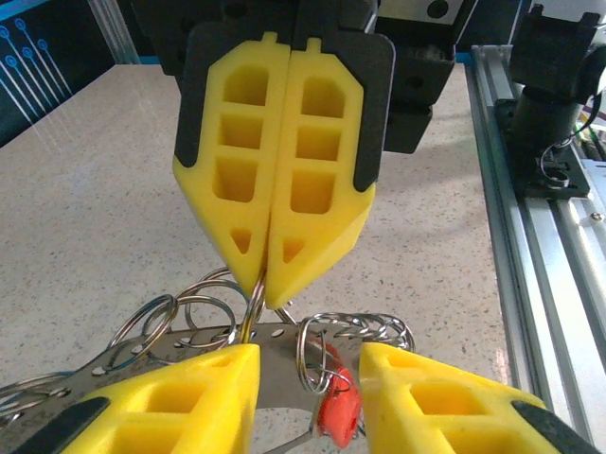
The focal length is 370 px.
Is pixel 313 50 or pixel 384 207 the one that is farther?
pixel 384 207

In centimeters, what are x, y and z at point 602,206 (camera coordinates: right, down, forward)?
(30.0, -2.0, 36.4)

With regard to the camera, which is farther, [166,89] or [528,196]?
[166,89]

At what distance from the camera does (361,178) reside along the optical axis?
89mm

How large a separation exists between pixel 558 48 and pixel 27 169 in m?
0.663

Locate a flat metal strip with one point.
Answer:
[275, 363]

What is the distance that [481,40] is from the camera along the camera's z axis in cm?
65.0

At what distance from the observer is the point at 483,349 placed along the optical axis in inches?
10.90

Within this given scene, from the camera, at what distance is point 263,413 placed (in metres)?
0.261

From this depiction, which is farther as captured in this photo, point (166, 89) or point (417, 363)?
point (166, 89)

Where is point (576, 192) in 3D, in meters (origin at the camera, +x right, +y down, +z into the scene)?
(0.278, -0.035, 0.371)

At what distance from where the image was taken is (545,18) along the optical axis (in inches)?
13.34

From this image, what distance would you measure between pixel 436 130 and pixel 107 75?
0.660 m

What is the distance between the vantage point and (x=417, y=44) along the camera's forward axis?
0.398 ft

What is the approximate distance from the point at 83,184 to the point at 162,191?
0.119 m

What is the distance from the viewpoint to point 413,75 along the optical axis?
0.125 metres

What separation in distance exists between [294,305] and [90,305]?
19.4 cm

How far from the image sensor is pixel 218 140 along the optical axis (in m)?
0.090
